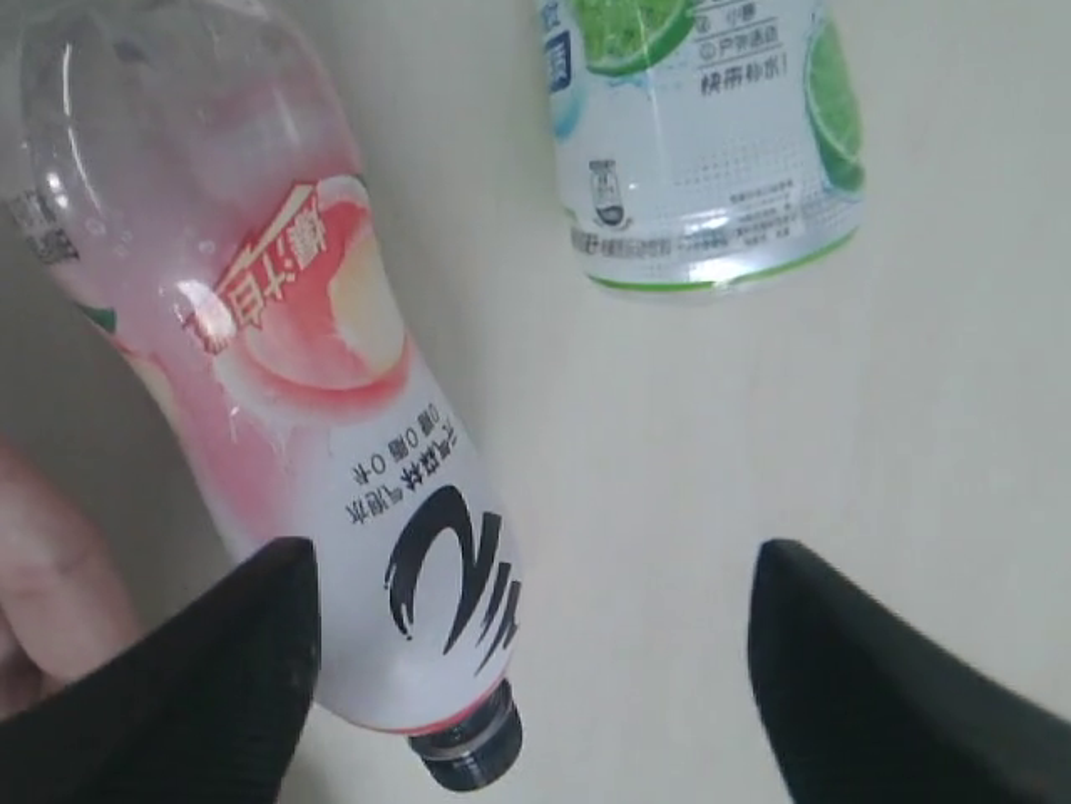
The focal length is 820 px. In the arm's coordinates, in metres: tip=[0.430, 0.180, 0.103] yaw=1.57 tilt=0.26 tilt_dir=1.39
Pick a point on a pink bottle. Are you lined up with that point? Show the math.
Pink bottle: at (320, 402)
Where the gripper would land: (422, 318)
Offset right in the image ≈ -0.029 m
Offset up in the image ≈ 0.006 m, ignoring height (the point only appears below the landing spot because of the viewpoint)
Image right, in the arm's axes = (cos(yaw), sin(yaw)) = (cos(1.57), sin(1.57)) = (0.001, 1.000)
Image up, in the arm's axes = (-sin(yaw), cos(yaw)) = (-1.000, 0.001)
Move = offset right · image right + offset up · image up = -0.029 · (0.001, 1.000) + 0.006 · (-1.000, 0.001) = (-0.006, -0.029) m
Goal = tip + move = (0.430, 0.180) + (-0.006, -0.029) = (0.424, 0.151) m
Distance to move = √((-0.006)² + (-0.029)²) = 0.030 m
Lined up (within 0.02 m)? 0.030 ≥ 0.02, so no
